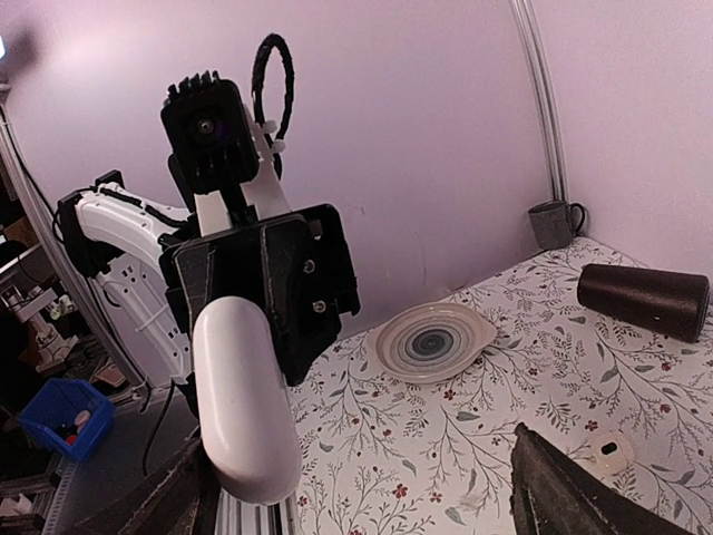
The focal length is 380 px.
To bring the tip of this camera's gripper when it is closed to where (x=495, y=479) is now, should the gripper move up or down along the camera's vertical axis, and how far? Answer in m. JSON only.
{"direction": "down", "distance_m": 0.196}

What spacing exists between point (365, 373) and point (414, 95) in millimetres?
500

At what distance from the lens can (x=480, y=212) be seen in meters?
0.760

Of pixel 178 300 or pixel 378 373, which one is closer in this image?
pixel 178 300

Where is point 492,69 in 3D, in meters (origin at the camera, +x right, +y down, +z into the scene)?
(0.267, -0.387, 0.651)

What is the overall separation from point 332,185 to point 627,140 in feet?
1.778

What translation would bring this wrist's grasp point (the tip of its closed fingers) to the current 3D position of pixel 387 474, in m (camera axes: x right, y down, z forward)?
(0.036, 0.210, 0.335)

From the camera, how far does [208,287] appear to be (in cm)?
14.6

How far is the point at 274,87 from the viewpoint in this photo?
58.9 cm

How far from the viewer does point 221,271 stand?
165mm

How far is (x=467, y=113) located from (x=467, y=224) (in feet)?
0.749

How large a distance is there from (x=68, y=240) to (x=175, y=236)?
0.672ft

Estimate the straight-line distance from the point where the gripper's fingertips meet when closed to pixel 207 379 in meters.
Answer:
0.048

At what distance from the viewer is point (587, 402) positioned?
0.409m

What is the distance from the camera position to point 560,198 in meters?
0.768

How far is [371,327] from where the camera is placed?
780 millimetres

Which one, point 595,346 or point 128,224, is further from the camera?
point 595,346

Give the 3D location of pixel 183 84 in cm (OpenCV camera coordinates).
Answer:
(-7.3, -7.6, 13.5)

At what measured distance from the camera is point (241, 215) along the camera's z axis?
7.57 inches

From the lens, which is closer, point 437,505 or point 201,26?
point 437,505

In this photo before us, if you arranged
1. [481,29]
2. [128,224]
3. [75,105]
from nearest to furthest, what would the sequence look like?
1. [128,224]
2. [75,105]
3. [481,29]

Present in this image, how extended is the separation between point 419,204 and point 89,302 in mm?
696

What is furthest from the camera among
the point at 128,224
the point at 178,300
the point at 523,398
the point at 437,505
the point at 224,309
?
the point at 523,398

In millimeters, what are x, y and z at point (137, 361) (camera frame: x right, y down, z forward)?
(-481, 210, 717)

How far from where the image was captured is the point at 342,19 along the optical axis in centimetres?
56.3

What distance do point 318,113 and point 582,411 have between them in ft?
2.011

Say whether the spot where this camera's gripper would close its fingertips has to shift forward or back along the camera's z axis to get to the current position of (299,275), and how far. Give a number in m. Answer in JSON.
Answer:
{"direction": "forward", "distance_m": 0.061}
